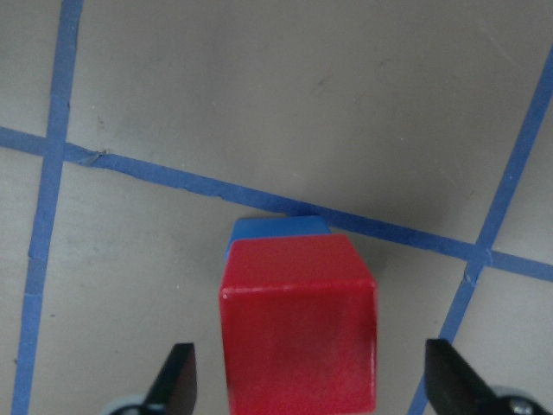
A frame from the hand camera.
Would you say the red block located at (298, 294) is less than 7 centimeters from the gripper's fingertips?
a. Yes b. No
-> a
